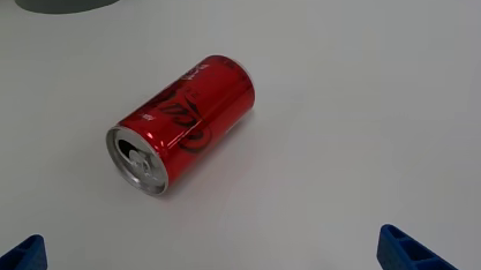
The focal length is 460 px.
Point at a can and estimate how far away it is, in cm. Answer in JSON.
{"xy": [181, 122], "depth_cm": 28.4}
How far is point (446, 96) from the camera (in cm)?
36.9
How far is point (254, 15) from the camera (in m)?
0.49
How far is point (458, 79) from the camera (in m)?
0.39
